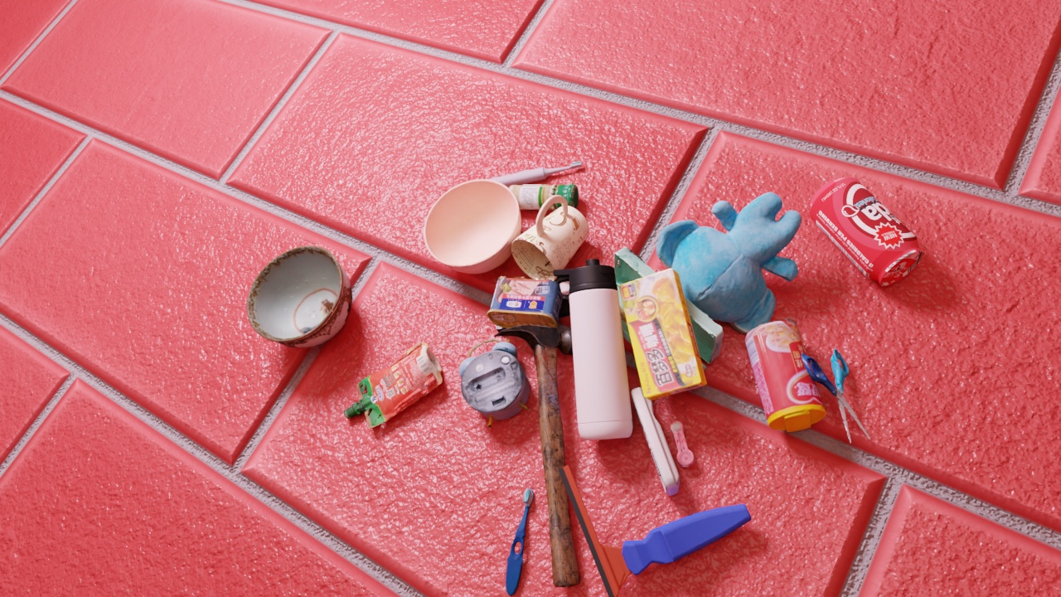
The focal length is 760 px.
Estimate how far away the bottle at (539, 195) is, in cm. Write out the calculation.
Edge pixels: (514, 195), (578, 194)
True size ~ 9.9 cm
Size in pixels = sqrt((578 - 514)**2 + (195 - 194)**2) = 64 px
Distance = focal length * true size / size in pixels = 760 * 9.9 / 64 = 117.6 cm
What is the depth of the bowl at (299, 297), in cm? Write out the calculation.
Edge pixels: (248, 297), (351, 296)
True size ~ 15.7 cm
Size in pixels = sqrt((351 - 248)**2 + (297 - 296)**2) = 103 px
Distance = focal length * true size / size in pixels = 760 * 15.7 / 103 = 115.8 cm
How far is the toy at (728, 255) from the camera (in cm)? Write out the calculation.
Edge pixels: (662, 262), (795, 262)
True size ~ 17.4 cm
Size in pixels = 795 - 662 = 133 px
Distance = focal length * true size / size in pixels = 760 * 17.4 / 133 = 99.4 cm
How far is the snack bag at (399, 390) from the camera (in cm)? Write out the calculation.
Edge pixels: (346, 417), (436, 357)
True size ~ 15.5 cm
Size in pixels = sqrt((436 - 346)**2 + (417 - 357)**2) = 108 px
Distance = focal length * true size / size in pixels = 760 * 15.5 / 108 = 109.1 cm
